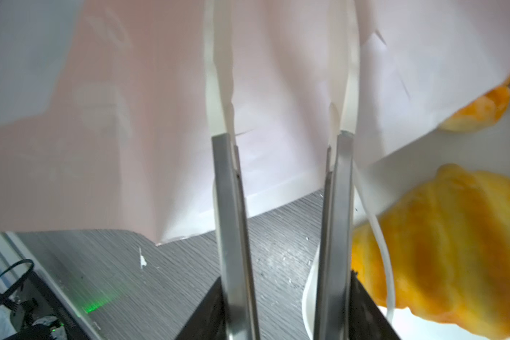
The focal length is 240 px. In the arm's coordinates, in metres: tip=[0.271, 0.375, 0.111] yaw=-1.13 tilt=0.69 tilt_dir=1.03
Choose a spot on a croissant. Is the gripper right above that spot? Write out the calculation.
Croissant: at (497, 246)
Spot straight below the gripper: (337, 234)
Error right in the picture ≈ 0.081 m
Error up in the picture ≈ 0.012 m, ignoring height (the point only appears below the landing spot because of the viewpoint)
Picture right, in the arm's axes = (cos(yaw), sin(yaw)) = (cos(-1.13), sin(-1.13)) = (0.427, -0.904)
Picture up, in the arm's axes = (-sin(yaw), cos(yaw)) = (0.904, 0.427)
Move = error right × picture right + error up × picture up = 0.081 × (0.427, -0.904) + 0.012 × (0.904, 0.427) = (0.045, -0.068) m
Goal = tip + move = (0.271, 0.375) + (0.045, -0.068) = (0.316, 0.307) m
Distance to move = √(0.045² + (-0.068)²) = 0.082 m
Lined up (within 0.02 m)? 0.082 ≥ 0.02, so no
